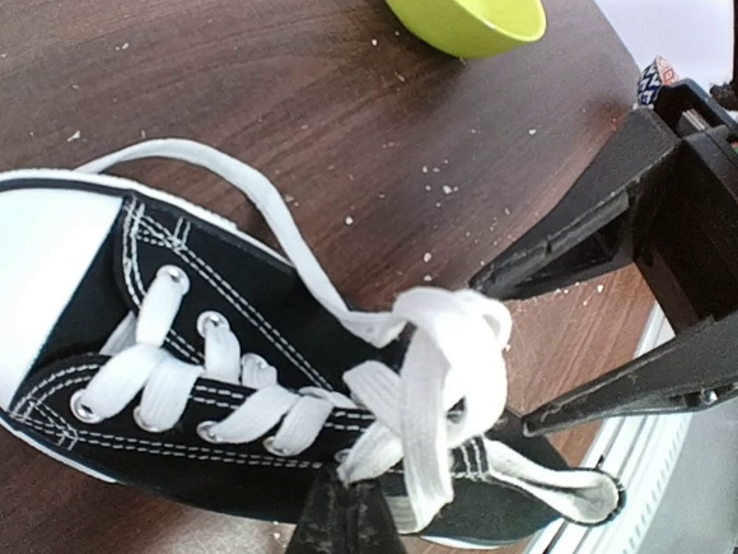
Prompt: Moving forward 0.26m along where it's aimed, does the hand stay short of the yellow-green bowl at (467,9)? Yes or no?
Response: no

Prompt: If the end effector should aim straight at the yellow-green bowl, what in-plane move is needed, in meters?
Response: right: 0.058m, up: 0.124m

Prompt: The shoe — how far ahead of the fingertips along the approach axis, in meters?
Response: roughly 0.017m

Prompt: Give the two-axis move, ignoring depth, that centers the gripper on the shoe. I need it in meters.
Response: left: 0.039m, up: 0.022m

